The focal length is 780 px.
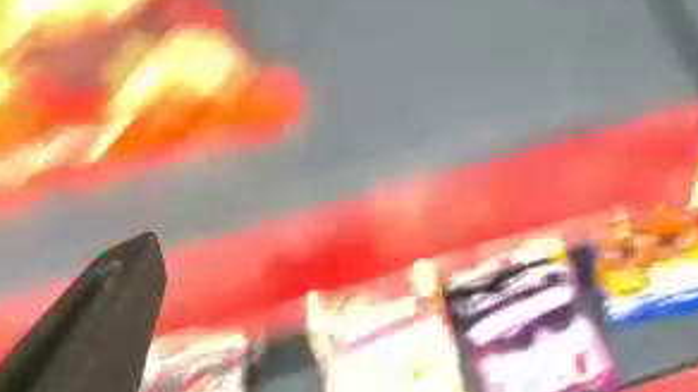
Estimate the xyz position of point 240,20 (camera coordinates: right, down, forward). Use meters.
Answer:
(-0.044, -0.072, 0.346)

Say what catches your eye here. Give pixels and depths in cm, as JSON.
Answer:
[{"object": "red snack bag", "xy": [8, 25], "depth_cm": 28.2}]

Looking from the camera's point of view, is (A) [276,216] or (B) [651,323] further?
(B) [651,323]

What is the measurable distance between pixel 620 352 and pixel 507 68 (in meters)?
0.420

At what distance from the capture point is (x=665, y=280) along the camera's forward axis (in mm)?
643

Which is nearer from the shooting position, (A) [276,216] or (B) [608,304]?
(A) [276,216]

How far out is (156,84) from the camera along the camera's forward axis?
294mm

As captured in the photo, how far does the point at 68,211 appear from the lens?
306mm

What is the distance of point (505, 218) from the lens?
29.7 cm

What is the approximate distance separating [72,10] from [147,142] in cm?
5.3

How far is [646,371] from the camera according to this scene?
0.637 metres

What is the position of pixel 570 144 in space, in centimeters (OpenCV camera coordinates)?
(8.2, -1.8, 28.8)

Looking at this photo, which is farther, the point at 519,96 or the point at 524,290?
the point at 524,290

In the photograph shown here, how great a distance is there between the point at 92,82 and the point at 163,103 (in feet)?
0.083

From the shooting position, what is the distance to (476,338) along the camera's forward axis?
66.3cm

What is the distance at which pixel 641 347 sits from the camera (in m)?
0.646

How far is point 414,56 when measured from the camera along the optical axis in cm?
32.1

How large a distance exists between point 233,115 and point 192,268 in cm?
6.1
